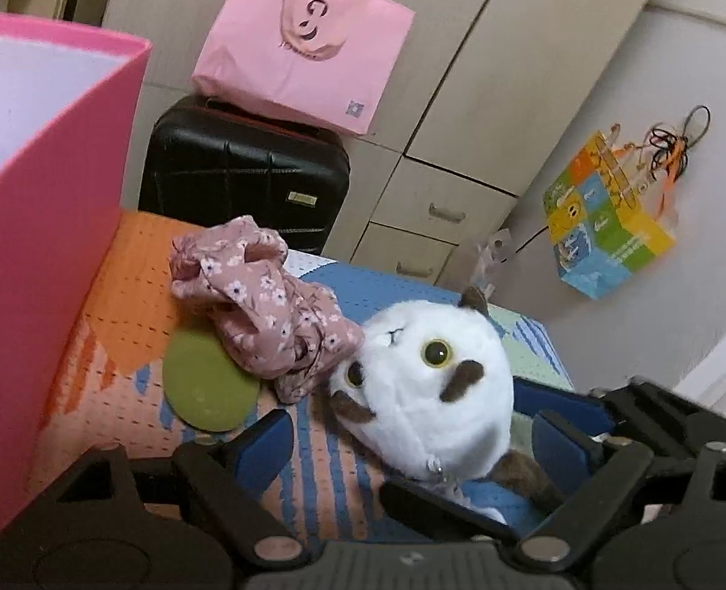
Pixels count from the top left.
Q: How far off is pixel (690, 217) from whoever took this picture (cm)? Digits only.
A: 62.0
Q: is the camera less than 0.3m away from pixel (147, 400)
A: Yes.
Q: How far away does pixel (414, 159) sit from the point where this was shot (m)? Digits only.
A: 0.984
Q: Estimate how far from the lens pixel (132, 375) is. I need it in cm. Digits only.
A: 17.7
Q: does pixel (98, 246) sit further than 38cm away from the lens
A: No.
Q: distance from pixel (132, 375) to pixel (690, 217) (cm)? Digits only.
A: 80.4
